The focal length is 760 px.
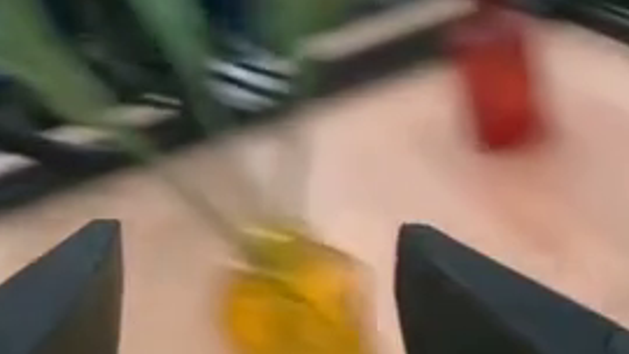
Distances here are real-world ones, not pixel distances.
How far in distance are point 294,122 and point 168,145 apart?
130mm

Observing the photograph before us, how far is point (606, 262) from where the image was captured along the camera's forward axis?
44.1cm

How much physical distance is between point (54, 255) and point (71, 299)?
0.01 meters

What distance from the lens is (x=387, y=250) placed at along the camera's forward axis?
19.86 inches

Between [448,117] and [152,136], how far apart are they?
29.3cm

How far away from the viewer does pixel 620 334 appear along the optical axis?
0.08 meters

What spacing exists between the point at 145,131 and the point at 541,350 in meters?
0.71

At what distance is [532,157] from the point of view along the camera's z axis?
1.830ft

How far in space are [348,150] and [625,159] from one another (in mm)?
208

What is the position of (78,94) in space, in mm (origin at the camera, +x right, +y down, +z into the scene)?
(-89, -31, 272)

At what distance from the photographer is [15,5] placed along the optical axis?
0.24 meters

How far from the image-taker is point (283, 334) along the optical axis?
1.133 ft

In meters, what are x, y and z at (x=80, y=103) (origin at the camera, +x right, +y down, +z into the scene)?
(-0.088, -0.028, 0.274)

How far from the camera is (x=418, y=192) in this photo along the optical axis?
0.56m

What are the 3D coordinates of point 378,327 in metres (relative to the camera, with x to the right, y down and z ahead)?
(0.033, 0.083, 0.440)

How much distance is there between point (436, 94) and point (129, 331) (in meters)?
0.35

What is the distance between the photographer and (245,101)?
2.458ft

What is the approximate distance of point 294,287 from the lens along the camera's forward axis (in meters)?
0.35
